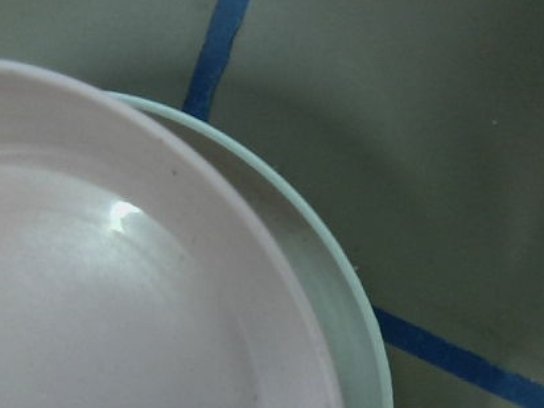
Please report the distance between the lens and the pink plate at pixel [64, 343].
around 170 mm
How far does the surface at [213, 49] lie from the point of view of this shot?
around 202 mm
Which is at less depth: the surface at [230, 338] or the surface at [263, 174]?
the surface at [230, 338]
